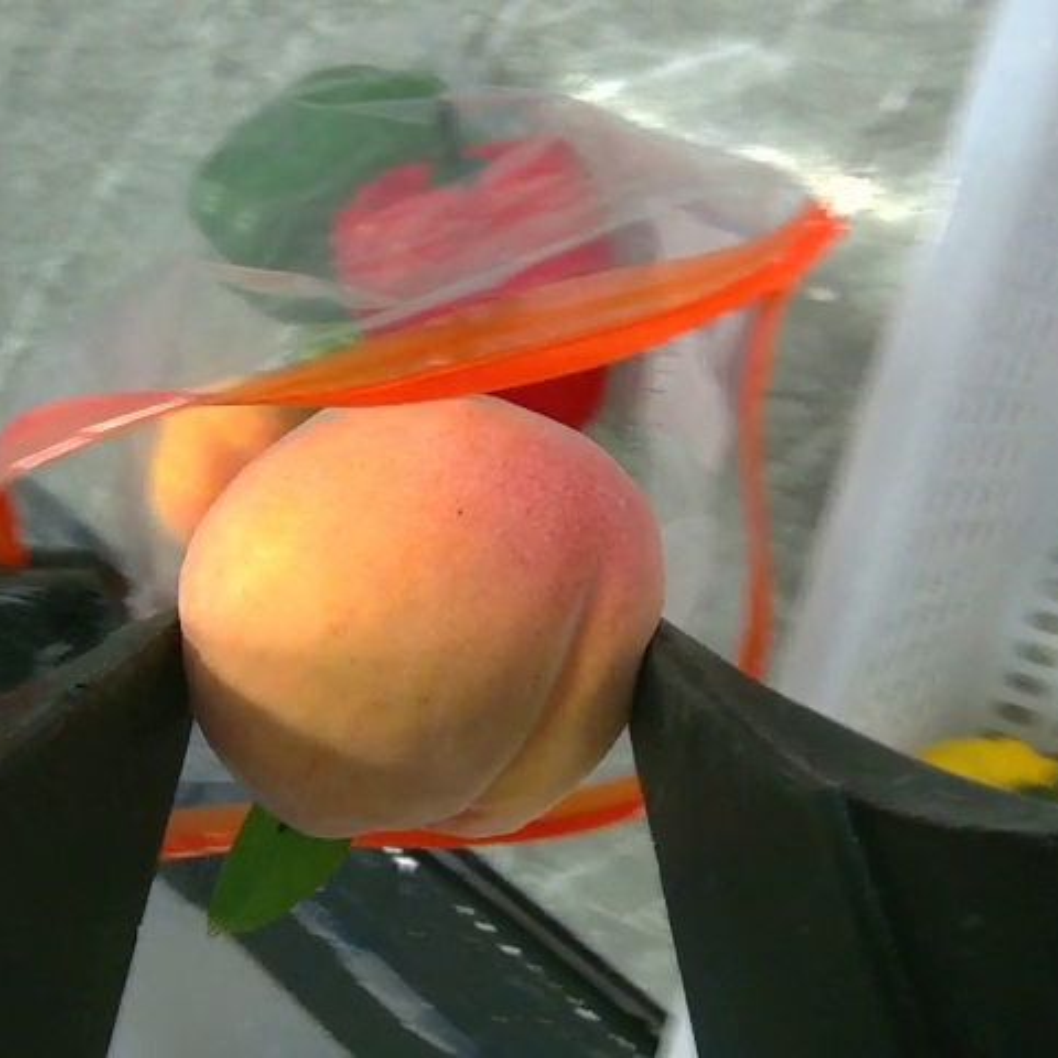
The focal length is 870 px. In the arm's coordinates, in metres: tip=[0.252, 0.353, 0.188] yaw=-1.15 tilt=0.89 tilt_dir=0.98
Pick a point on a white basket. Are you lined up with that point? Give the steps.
White basket: at (962, 611)
Spot straight below the gripper: (407, 632)
Offset right in the picture ≈ 0.078 m
Offset up in the picture ≈ -0.014 m, ignoring height (the point only appears above the landing spot because of the viewpoint)
Picture right, in the arm's axes = (cos(yaw), sin(yaw)) = (cos(-1.15), sin(-1.15)) = (0.408, -0.913)
Picture up, in the arm's axes = (-sin(yaw), cos(yaw)) = (0.913, 0.408)
Move = offset right × picture right + offset up × picture up = 0.078 × (0.408, -0.913) + (-0.014) × (0.913, 0.408) = (0.019, -0.077) m
Goal = tip + move = (0.252, 0.353) + (0.019, -0.077) = (0.271, 0.276) m
Distance to move = √(0.019² + (-0.077)²) = 0.079 m
Lined up (within 0.02 m)? 0.079 ≥ 0.02, so no
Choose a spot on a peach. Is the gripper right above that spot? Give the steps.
Peach: at (424, 589)
Spot straight below the gripper: (407, 632)
Offset right in the picture ≈ 0.020 m
Offset up in the picture ≈ 0.014 m
Picture right, in the arm's axes = (cos(yaw), sin(yaw)) = (cos(-1.15), sin(-1.15)) = (0.408, -0.913)
Picture up, in the arm's axes = (-sin(yaw), cos(yaw)) = (0.913, 0.408)
Move = offset right × picture right + offset up × picture up = 0.020 × (0.408, -0.913) + 0.014 × (0.913, 0.408) = (0.021, -0.013) m
Goal = tip + move = (0.252, 0.353) + (0.021, -0.013) = (0.273, 0.340) m
Distance to move = √(0.021² + (-0.013)²) = 0.025 m
Lined up (within 0.02 m)? 0.025 ≥ 0.02, so no
